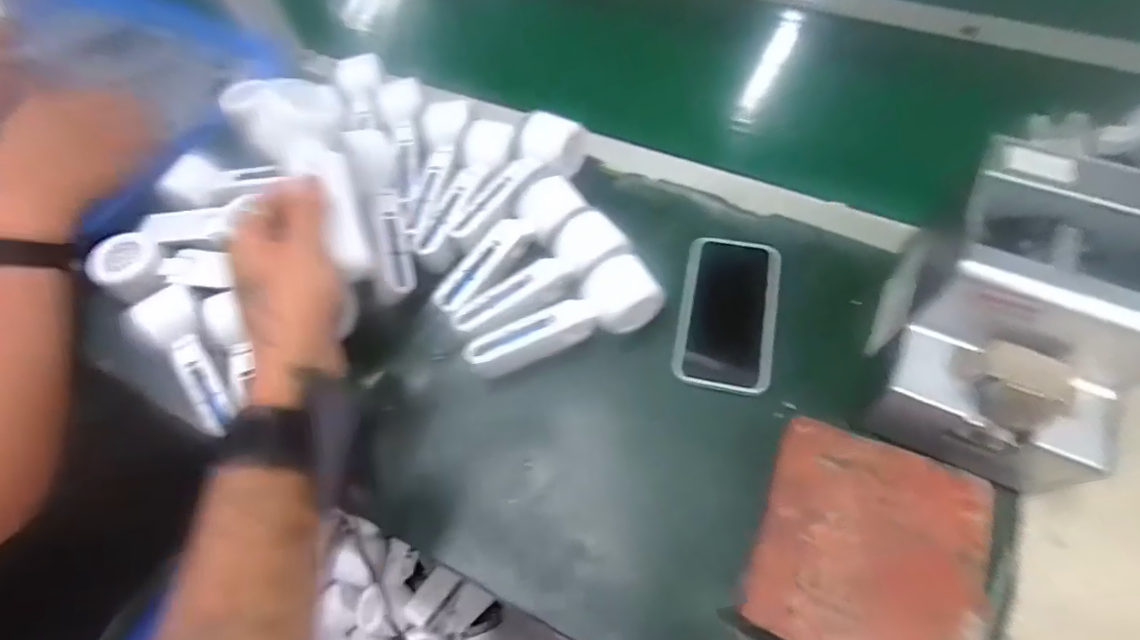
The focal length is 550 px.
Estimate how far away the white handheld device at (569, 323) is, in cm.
46.7
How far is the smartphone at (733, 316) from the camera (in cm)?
48.0
